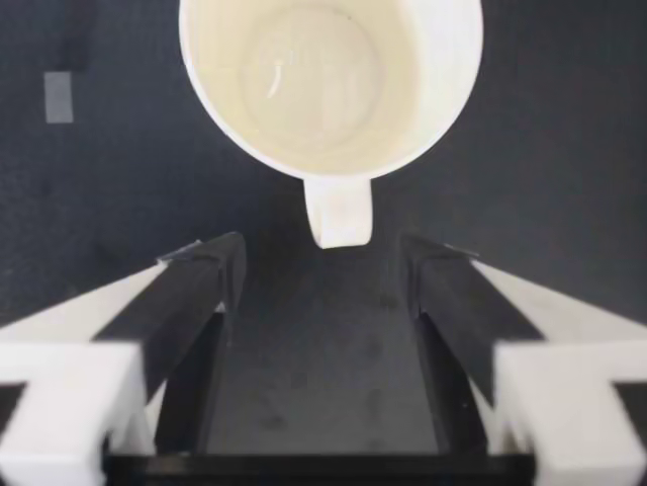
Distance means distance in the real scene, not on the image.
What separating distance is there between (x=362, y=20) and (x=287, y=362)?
5.34 inches

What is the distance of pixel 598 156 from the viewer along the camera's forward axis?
26.6cm

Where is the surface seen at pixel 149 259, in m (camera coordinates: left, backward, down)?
(0.066, -0.249, 0.003)

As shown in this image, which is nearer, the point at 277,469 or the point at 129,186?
the point at 277,469

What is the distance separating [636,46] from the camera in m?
0.27

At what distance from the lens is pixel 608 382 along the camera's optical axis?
63mm

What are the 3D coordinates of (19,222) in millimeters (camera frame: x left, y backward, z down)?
(113, -243, -11)

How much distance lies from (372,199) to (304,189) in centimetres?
2.7

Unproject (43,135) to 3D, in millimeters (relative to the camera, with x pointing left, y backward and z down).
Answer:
(103, -241, -44)

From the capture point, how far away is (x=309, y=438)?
0.26m

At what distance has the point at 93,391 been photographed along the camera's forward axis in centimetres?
6.3

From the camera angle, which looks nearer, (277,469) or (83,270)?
(277,469)

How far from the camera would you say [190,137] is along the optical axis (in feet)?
0.81

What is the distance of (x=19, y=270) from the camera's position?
244 millimetres

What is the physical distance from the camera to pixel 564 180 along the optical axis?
0.26 metres

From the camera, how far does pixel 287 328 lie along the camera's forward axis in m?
0.26

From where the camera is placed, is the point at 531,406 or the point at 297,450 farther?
the point at 297,450

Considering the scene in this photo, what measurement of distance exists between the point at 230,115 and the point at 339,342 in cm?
10.8

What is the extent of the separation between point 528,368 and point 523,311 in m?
0.01

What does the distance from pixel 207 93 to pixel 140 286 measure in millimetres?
97

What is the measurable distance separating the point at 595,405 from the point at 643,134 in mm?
243
